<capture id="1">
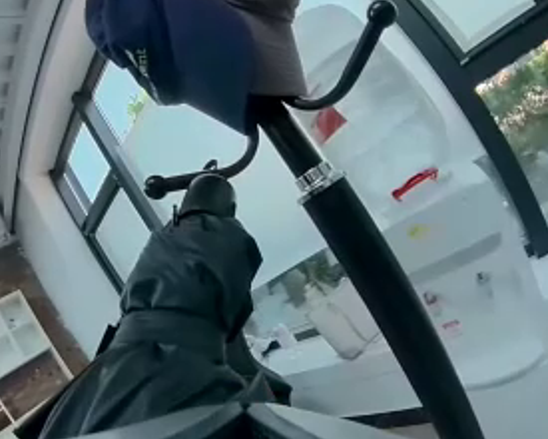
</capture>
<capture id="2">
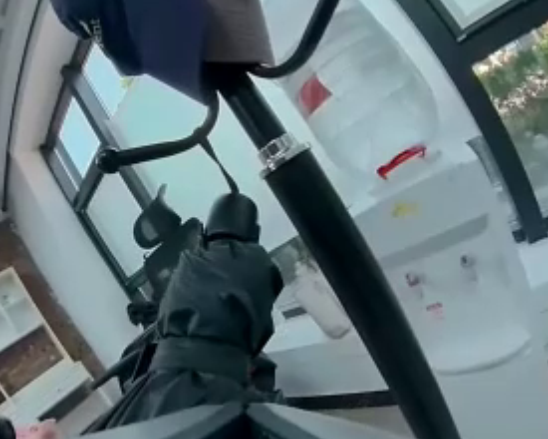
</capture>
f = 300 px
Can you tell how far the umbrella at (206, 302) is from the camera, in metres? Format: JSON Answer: {"result_m": 0.16}
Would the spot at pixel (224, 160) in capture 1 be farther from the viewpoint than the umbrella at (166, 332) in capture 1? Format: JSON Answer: {"result": true}
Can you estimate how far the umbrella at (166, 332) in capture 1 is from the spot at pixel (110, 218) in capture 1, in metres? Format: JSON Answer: {"result_m": 2.37}
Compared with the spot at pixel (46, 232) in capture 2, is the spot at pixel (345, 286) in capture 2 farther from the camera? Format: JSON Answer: {"result": false}
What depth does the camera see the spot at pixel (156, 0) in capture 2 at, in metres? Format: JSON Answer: {"result_m": 0.20}
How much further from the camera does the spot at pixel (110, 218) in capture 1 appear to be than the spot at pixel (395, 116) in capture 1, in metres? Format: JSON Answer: {"result_m": 1.58}
